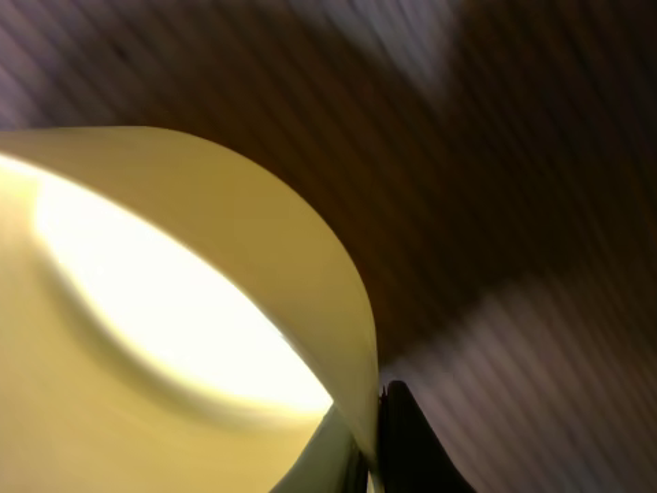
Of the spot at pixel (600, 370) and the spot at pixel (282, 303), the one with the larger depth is the spot at pixel (600, 370).
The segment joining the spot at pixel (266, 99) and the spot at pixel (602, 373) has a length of 10.1 cm.
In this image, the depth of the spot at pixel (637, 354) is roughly 9.8 cm.
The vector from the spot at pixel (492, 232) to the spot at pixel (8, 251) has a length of 11.4 cm.
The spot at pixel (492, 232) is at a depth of 9.2 cm.
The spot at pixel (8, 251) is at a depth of 11.4 cm.
